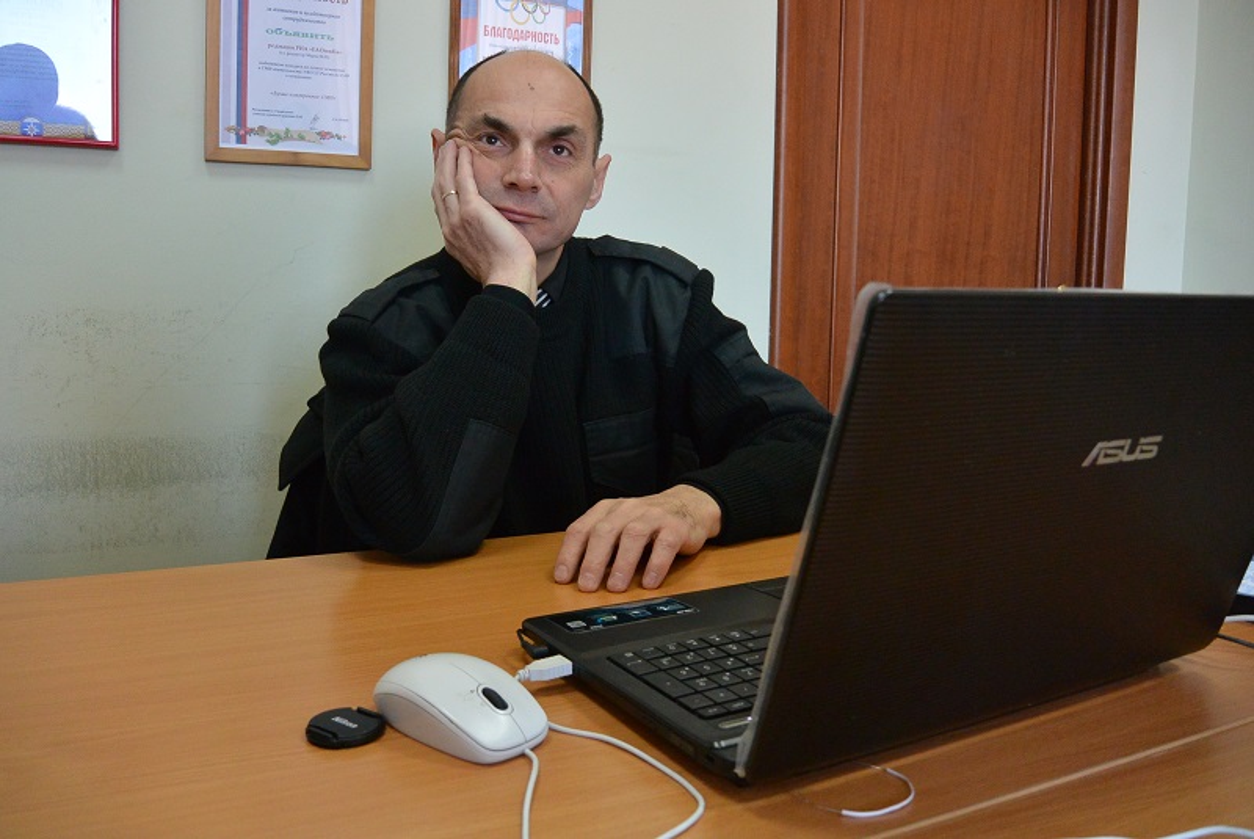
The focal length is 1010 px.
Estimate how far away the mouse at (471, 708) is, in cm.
58.2
